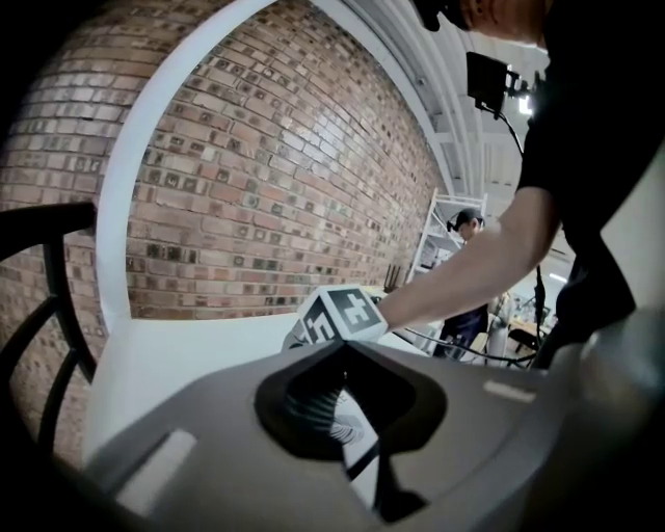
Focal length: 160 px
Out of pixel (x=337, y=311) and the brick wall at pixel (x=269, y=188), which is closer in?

Pixel (x=337, y=311).

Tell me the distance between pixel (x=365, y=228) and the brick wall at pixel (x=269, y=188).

67.6 cm.

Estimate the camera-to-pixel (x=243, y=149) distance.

44.9 cm.

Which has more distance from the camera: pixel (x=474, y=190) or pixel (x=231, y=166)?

Pixel (x=474, y=190).

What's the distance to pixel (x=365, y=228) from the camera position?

105.0 cm.

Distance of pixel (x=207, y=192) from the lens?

42.2 cm.

